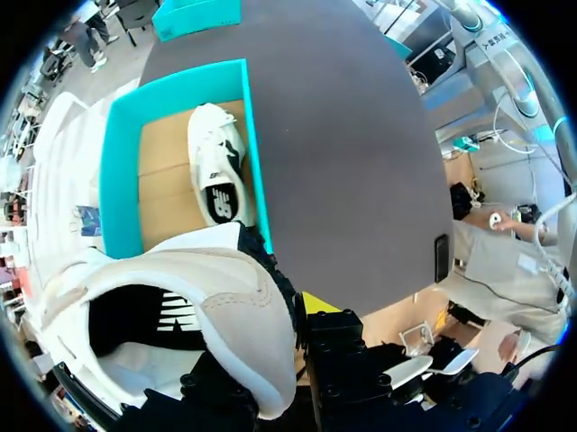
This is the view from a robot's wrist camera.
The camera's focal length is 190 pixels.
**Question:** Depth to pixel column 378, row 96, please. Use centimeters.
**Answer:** 44.7 cm

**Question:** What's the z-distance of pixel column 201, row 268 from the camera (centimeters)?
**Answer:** 7.1 cm

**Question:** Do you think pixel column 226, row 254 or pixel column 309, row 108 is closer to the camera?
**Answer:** pixel column 226, row 254

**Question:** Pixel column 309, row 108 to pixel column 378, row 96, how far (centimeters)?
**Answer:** 25.0 cm

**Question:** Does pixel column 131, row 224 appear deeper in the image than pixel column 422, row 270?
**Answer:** no

